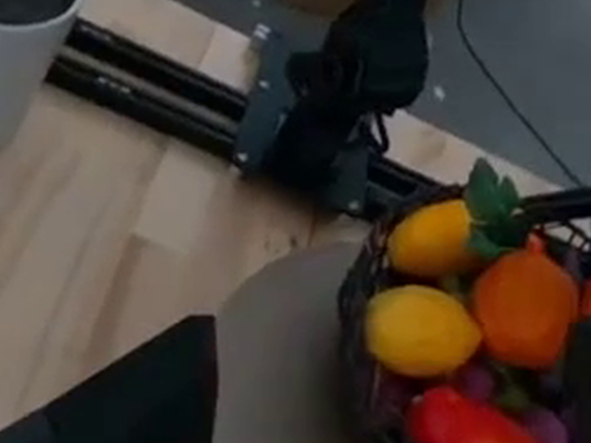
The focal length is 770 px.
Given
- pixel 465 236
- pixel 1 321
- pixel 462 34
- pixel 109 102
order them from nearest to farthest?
1. pixel 1 321
2. pixel 465 236
3. pixel 109 102
4. pixel 462 34

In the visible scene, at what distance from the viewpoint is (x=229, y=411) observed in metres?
0.525

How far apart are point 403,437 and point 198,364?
0.397 meters

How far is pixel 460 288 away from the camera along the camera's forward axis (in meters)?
0.550

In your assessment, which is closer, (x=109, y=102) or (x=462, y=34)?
(x=109, y=102)

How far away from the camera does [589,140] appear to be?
2.829 meters

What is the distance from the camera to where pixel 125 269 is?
1.844 feet

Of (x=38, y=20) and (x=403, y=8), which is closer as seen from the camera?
(x=38, y=20)

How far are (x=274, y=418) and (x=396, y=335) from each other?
12.0cm

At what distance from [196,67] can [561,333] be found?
0.426 meters

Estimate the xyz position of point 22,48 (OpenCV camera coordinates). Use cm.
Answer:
(-16.9, -10.8, 48.3)

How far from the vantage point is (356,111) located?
618 mm

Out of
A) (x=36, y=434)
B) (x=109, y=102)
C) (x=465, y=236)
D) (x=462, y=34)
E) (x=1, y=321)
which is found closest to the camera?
(x=36, y=434)

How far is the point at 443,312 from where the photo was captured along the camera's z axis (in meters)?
0.481

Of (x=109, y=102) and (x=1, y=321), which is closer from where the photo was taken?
(x=1, y=321)

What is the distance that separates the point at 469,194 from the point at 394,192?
0.200 meters

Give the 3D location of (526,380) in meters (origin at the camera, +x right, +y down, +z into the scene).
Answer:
(0.157, 0.108, 0.508)

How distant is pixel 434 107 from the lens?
251.8 centimetres

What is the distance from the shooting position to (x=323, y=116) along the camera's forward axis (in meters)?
0.637

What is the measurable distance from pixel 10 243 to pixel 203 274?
0.458 feet

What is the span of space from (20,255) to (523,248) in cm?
34.7

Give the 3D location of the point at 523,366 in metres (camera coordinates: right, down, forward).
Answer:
(0.154, 0.097, 0.504)

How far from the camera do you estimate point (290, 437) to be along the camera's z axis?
0.532m
